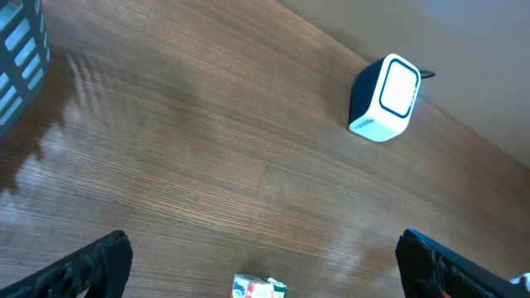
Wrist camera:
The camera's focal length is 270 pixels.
1. how far to the slatted basket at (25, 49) from the fingertips
A. 10.5 cm
B. 22.3 cm
B. 22.3 cm
